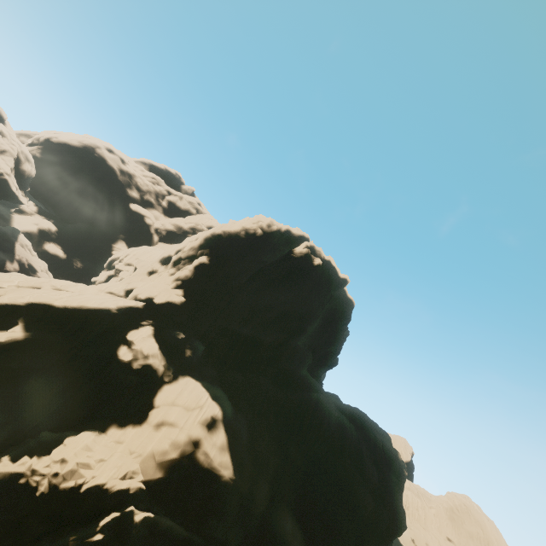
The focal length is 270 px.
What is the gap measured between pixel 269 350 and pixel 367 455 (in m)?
18.9

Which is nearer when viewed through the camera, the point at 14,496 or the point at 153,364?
the point at 14,496

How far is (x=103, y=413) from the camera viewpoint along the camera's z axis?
2358cm

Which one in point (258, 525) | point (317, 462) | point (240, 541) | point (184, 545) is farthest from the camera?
point (317, 462)

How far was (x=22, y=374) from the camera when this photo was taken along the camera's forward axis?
835 inches

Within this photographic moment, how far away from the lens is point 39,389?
21.5 metres

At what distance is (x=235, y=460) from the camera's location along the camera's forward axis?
25.6m

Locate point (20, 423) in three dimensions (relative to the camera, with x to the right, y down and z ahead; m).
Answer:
(-18.79, 11.22, 20.34)

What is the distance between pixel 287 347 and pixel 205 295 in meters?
14.3

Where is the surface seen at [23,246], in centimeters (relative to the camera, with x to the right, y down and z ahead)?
(-5801, -625, 6347)

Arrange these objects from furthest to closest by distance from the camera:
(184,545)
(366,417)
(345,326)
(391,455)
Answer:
(345,326) → (366,417) → (391,455) → (184,545)

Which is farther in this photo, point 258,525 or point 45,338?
point 258,525

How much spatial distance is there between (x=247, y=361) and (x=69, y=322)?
20935mm

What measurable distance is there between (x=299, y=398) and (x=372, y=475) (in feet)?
40.7

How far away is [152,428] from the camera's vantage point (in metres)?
22.8

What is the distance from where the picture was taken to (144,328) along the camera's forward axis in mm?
27891

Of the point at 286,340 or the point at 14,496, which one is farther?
the point at 286,340

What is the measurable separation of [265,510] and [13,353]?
2678 cm

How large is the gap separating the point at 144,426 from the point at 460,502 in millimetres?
95067

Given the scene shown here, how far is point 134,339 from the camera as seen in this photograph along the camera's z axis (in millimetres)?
26344

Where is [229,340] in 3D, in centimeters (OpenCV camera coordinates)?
(-581, 897, 3609)

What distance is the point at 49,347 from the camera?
22547 mm

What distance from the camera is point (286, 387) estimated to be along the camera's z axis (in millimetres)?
38844
